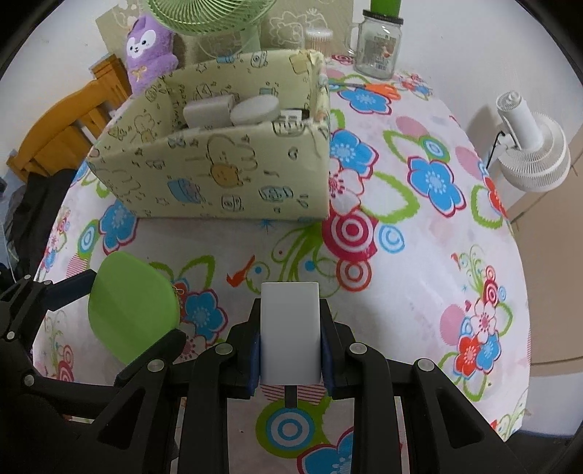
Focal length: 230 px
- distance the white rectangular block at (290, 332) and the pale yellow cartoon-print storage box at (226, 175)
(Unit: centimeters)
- Straight line: 10.1 cm.
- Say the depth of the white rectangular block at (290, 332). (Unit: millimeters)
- Depth: 88 mm.
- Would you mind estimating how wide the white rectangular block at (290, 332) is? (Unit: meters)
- Around 0.025 m across.
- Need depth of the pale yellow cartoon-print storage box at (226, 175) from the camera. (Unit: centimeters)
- It's about 13.3 cm away.
